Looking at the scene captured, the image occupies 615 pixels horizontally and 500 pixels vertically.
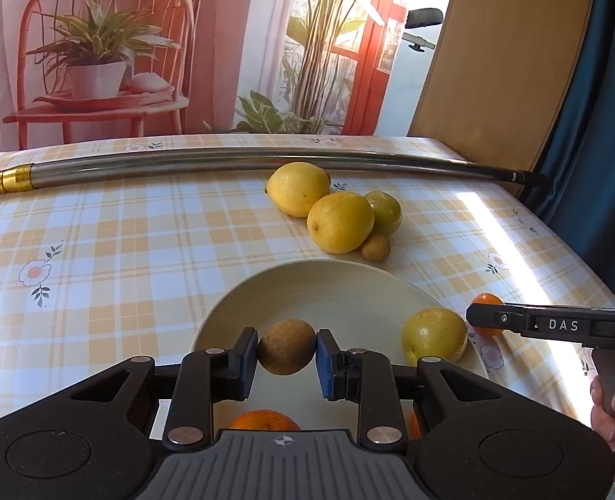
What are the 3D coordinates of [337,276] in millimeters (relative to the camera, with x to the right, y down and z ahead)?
(21, 18, 232)

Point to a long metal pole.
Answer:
(245, 160)

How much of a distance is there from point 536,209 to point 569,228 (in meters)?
0.134

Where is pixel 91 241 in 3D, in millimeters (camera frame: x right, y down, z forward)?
(-181, -8, 245)

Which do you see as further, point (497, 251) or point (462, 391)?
point (497, 251)

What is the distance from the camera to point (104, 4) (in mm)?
444

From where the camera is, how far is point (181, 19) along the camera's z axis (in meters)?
0.535

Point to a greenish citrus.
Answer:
(384, 211)

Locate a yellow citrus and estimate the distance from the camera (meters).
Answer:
[434,336], 0.186 meters

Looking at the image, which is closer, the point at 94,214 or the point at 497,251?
the point at 94,214

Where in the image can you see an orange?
[264, 419]

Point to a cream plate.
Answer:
(336,289)

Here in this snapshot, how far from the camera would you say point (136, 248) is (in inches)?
9.89

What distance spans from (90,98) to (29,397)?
67.6cm

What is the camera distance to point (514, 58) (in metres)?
0.528

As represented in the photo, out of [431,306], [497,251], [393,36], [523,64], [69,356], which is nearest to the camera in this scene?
[69,356]

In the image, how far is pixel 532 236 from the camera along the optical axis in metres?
0.432

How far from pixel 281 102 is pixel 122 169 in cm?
52.1

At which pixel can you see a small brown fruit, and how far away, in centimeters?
[286, 334], 12.8 centimeters

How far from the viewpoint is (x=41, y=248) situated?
0.224m

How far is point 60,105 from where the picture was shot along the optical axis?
547 millimetres

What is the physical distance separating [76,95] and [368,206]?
677 mm

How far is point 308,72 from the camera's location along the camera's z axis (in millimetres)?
709
